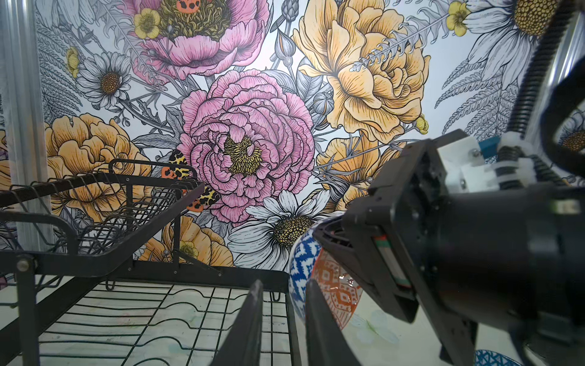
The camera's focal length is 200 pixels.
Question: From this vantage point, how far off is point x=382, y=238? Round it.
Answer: around 0.09 metres

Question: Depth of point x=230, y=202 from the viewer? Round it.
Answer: around 0.53 metres

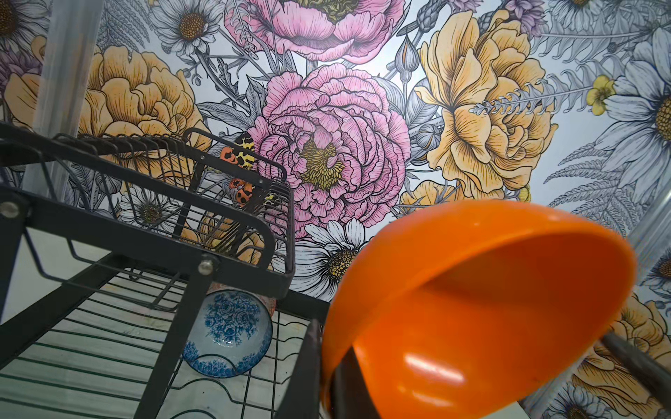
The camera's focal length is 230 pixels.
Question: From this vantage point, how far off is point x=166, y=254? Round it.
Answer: around 0.13 metres

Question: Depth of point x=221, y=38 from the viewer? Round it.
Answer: around 0.44 metres

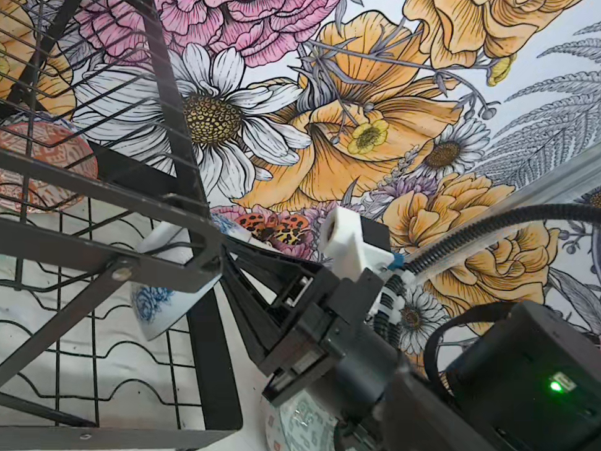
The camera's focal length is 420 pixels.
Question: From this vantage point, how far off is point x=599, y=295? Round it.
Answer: around 0.80 metres

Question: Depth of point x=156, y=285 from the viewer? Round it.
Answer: around 0.18 metres

